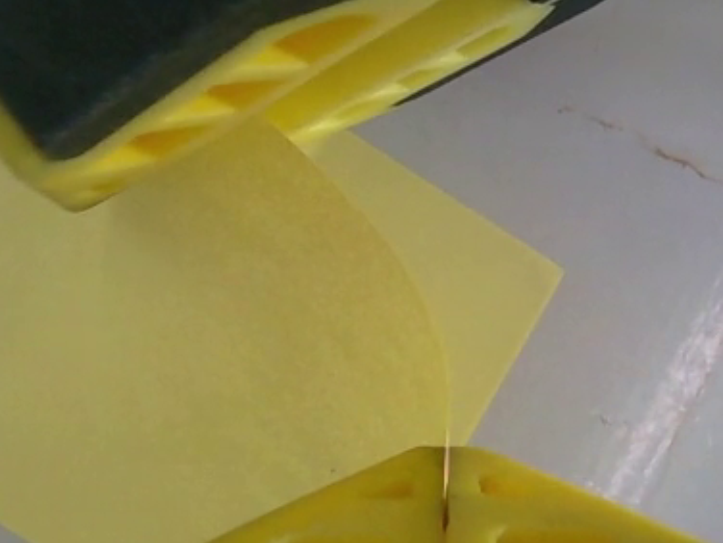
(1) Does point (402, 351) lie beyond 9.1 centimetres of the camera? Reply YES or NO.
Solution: YES
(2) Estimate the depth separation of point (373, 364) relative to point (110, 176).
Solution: Around 8.0 centimetres, I think.
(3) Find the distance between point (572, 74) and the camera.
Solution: The depth is 16.7 centimetres.
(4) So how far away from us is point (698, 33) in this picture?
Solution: Roughly 17.0 centimetres.
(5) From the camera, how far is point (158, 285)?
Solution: 15.6 centimetres.
